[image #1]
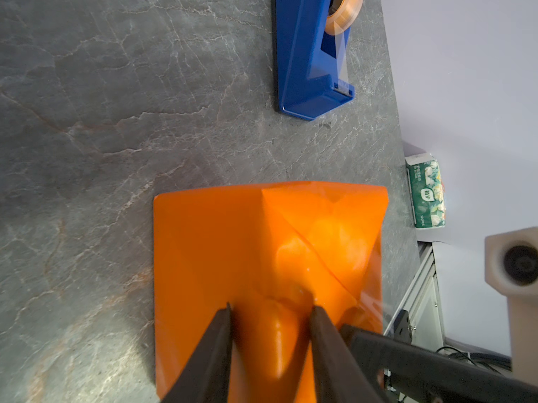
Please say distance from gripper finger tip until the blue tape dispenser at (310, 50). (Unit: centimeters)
22.5 centimetres
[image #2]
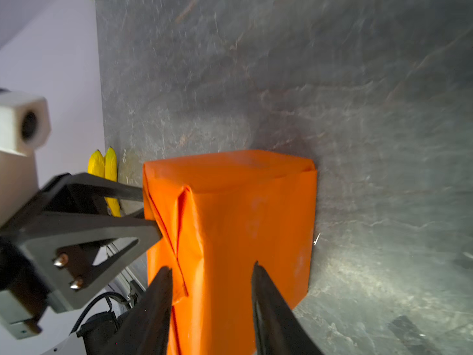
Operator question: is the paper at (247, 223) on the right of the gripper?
yes
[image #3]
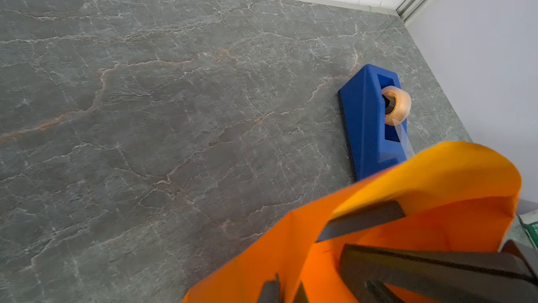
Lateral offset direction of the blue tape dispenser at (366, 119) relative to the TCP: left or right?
right
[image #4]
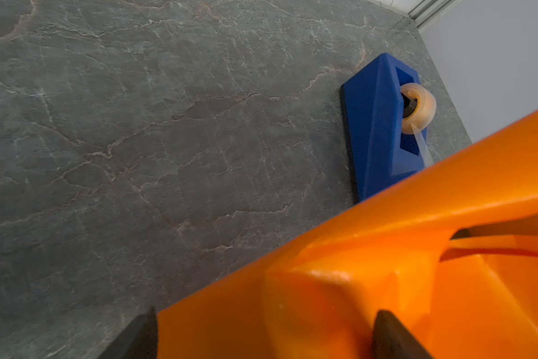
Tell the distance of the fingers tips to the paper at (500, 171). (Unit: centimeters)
8.5 centimetres
